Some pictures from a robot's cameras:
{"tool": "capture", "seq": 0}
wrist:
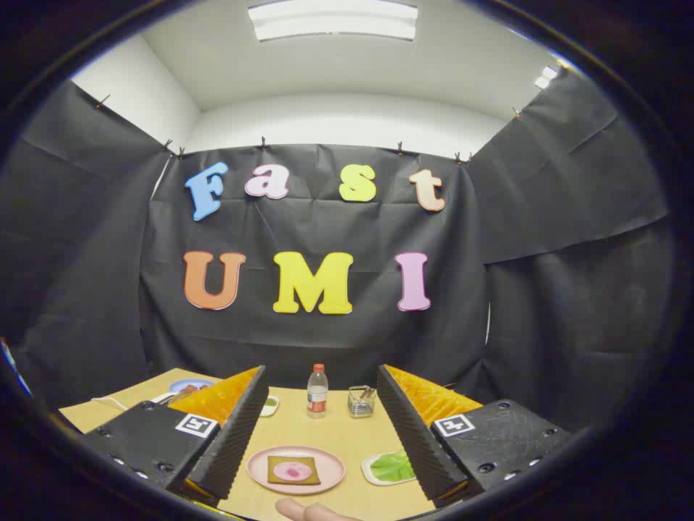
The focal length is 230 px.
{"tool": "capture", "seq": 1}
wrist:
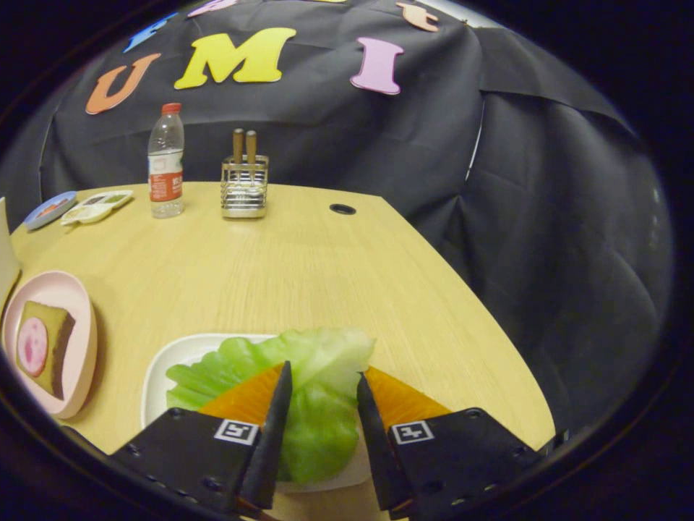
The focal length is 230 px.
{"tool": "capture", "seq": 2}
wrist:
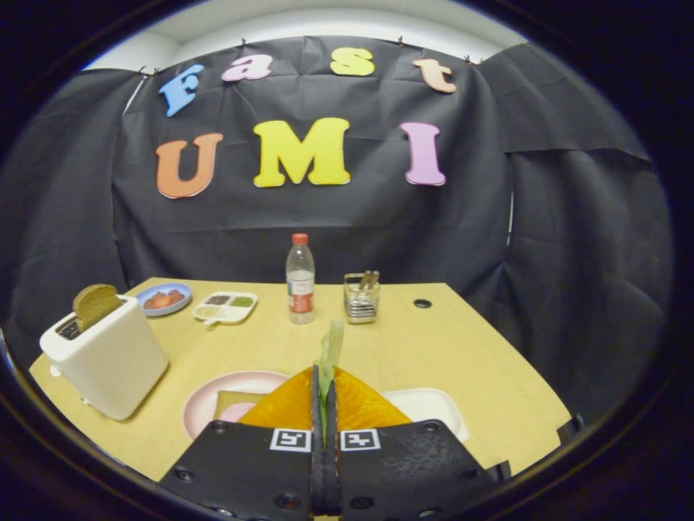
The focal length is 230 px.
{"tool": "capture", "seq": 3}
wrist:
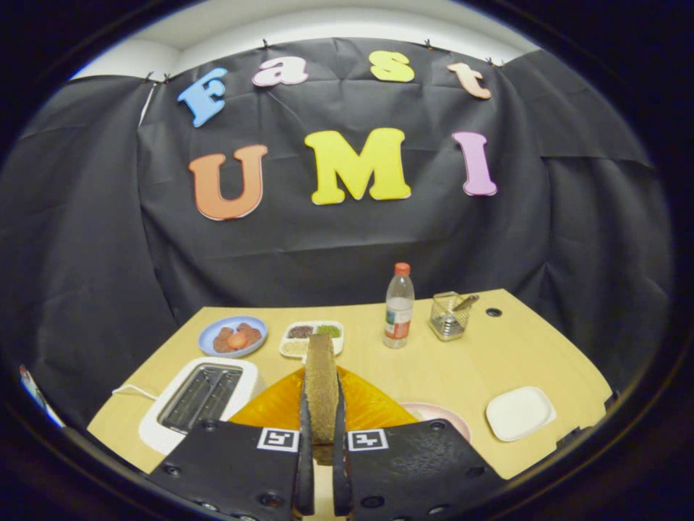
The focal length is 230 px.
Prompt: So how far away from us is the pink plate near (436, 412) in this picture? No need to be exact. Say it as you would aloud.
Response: Twenty-eight centimetres.

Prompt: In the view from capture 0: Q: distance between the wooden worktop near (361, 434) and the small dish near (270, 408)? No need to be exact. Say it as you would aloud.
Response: Thirty-one centimetres.

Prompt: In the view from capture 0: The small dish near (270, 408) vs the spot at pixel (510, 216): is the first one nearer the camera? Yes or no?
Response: Yes.

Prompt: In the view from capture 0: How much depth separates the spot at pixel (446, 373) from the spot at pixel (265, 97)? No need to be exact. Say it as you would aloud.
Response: Sixty-four centimetres.

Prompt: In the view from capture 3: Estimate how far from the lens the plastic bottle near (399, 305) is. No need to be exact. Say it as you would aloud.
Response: Forty-eight centimetres.

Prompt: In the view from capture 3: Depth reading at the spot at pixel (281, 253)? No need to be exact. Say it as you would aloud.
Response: Eighty centimetres.

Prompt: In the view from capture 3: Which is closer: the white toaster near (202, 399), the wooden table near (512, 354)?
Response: The white toaster.

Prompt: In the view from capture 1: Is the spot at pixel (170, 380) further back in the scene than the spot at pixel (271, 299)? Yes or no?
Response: No.

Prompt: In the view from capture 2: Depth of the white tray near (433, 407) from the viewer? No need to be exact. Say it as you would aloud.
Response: Twenty-six centimetres.

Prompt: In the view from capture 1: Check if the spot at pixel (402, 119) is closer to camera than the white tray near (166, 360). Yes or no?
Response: No.

